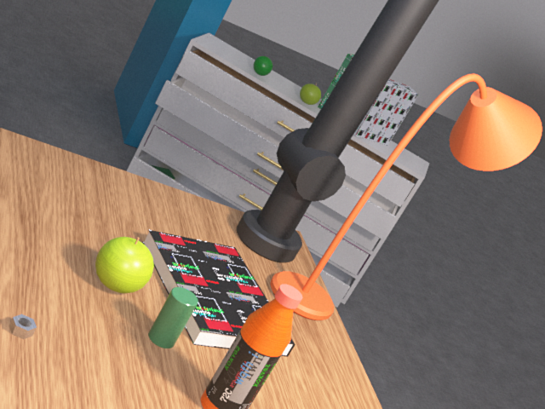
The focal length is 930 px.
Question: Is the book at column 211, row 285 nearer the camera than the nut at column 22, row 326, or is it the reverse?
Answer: the nut

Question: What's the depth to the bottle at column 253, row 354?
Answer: 1.09 m

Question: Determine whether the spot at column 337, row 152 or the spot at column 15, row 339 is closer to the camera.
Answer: the spot at column 15, row 339

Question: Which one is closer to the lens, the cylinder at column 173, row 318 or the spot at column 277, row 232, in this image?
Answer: the cylinder at column 173, row 318

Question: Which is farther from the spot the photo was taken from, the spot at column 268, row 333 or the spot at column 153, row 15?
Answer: the spot at column 153, row 15

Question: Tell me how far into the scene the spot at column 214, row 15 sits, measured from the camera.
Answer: 3.37 m

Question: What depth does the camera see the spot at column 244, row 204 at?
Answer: 3.26 m

